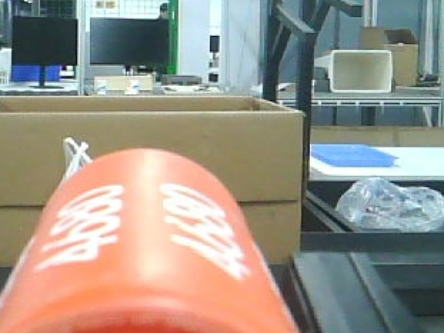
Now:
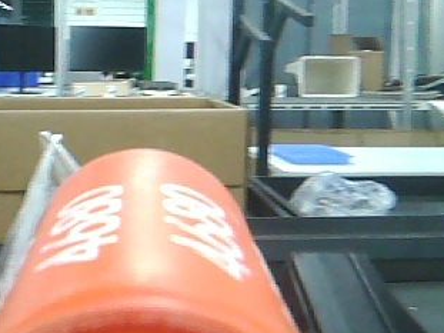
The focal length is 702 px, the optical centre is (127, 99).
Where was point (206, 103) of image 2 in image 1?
[248, 104]
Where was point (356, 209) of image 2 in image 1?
[408, 218]
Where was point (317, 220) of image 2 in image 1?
[369, 234]
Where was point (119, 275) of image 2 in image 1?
moved
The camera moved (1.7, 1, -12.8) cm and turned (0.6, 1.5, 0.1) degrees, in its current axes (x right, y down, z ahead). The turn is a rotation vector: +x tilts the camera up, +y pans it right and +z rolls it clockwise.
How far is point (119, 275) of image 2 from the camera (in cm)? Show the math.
In image 1: it moved, so can't triangulate
Depth: about 8.6 cm
